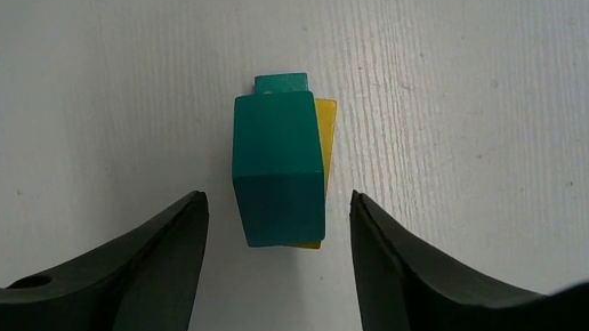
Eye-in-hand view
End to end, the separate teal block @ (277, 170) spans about 47 mm.
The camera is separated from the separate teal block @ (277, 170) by 123 mm.
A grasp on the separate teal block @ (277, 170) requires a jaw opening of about 25 mm.
